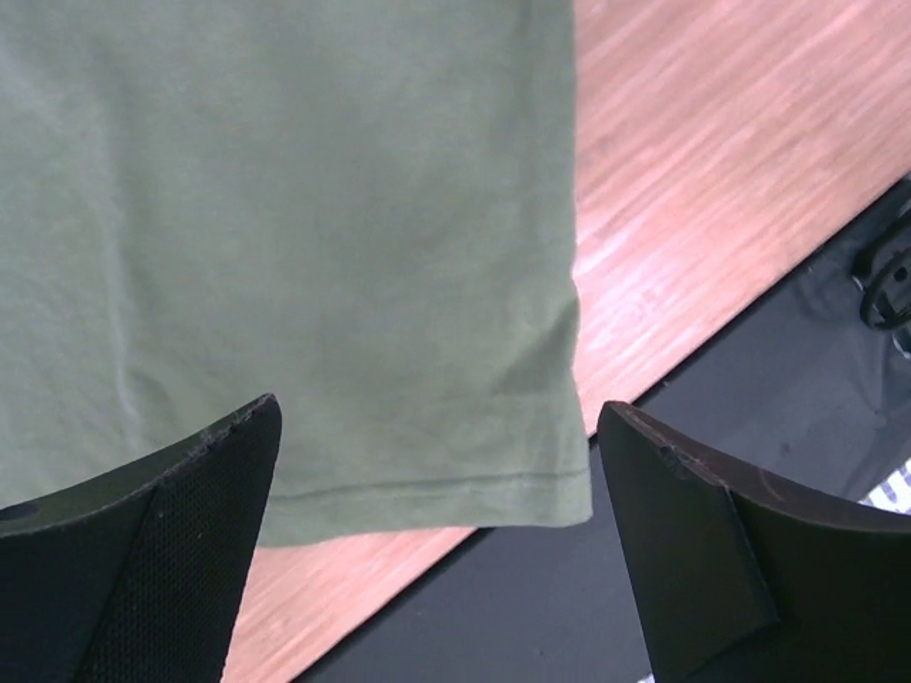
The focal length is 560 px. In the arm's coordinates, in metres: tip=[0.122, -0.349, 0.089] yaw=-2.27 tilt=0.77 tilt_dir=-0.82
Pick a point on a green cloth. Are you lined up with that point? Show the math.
Green cloth: pixel (305, 199)
Spot straight below the gripper: (424, 368)
Error right in the picture ≈ -0.045 m
Error up in the picture ≈ 0.066 m
Picture right, in the arm's axes = (cos(yaw), sin(yaw)) = (cos(-2.27), sin(-2.27)) = (-0.644, -0.765)
Picture up, in the arm's axes = (-sin(yaw), cos(yaw)) = (0.765, -0.644)
Move = error right × picture right + error up × picture up = -0.045 × (-0.644, -0.765) + 0.066 × (0.765, -0.644) = (0.079, -0.008) m
Target = tip + move = (0.122, -0.349) + (0.079, -0.008) = (0.201, -0.357) m
Length of the move = √(0.079² + (-0.008)²) = 0.079 m
Lined up (within 0.02 m)? 0.079 ≥ 0.02, so no
